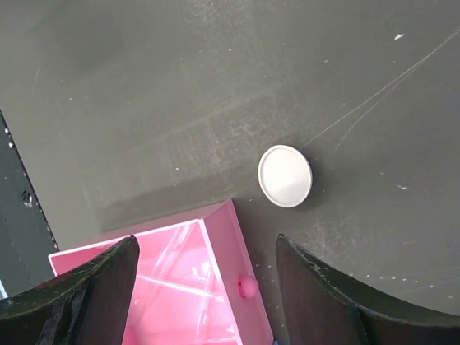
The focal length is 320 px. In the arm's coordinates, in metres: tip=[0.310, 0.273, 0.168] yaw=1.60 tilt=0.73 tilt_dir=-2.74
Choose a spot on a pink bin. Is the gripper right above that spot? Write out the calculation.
Pink bin: pixel (197, 338)
Where the gripper would land: (260, 190)
Error right in the picture ≈ -0.064 m
Error up in the picture ≈ -0.166 m
Picture right, in the arm's axes = (cos(yaw), sin(yaw)) = (cos(1.60), sin(1.60)) = (-0.029, 1.000)
Picture up, in the arm's axes = (-sin(yaw), cos(yaw)) = (-1.000, -0.029)
Move = error right × picture right + error up × picture up = -0.064 × (-0.029, 1.000) + (-0.166) × (-1.000, -0.029) = (0.168, -0.059) m
Goal = tip + move = (0.310, 0.273) + (0.168, -0.059) = (0.478, 0.214) m
Distance to move = √(0.168² + (-0.059)²) = 0.178 m
Lined up (within 0.02 m)? 0.178 ≥ 0.02, so no
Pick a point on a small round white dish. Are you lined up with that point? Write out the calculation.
Small round white dish: pixel (285, 172)
Where the gripper would land: (260, 190)
Error right in the picture ≈ 0.022 m
Error up in the picture ≈ 0.018 m
Picture right, in the arm's axes = (cos(yaw), sin(yaw)) = (cos(1.60), sin(1.60)) = (-0.029, 1.000)
Picture up, in the arm's axes = (-sin(yaw), cos(yaw)) = (-1.000, -0.029)
Move = error right × picture right + error up × picture up = 0.022 × (-0.029, 1.000) + 0.018 × (-1.000, -0.029) = (-0.019, 0.021) m
Goal = tip + move = (0.310, 0.273) + (-0.019, 0.021) = (0.291, 0.294) m
Distance to move = √((-0.019)² + 0.021²) = 0.028 m
Lined up (within 0.02 m)? 0.028 ≥ 0.02, so no
